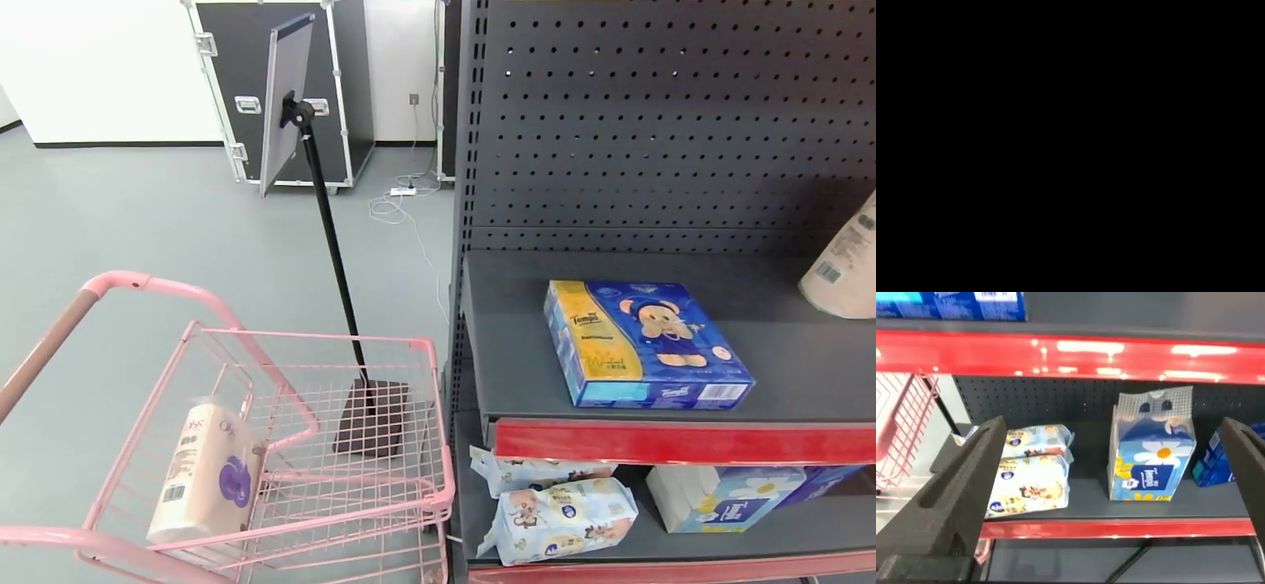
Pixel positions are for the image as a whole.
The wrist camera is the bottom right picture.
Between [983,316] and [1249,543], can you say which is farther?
[1249,543]

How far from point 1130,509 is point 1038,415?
34.4cm

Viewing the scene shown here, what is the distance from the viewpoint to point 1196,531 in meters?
0.60

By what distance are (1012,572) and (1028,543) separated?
99 mm

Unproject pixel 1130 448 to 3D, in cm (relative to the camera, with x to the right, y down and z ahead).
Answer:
(10.2, 1.9, 47.4)

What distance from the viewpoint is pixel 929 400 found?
2.108ft

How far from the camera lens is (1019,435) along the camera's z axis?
616mm

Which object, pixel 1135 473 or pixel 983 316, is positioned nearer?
pixel 983 316

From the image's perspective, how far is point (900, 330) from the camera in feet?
0.93

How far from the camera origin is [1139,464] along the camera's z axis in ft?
1.65

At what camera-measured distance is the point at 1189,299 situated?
325mm

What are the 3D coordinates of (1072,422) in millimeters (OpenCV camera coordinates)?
(9, -42, 773)

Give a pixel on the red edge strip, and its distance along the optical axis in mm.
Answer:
(1117, 359), 277 mm

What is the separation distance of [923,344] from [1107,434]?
0.53 m

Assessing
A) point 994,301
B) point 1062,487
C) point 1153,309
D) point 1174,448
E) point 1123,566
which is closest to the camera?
point 994,301

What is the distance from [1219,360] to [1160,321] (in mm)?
72

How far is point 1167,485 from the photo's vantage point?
0.55m

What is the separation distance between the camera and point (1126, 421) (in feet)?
1.59
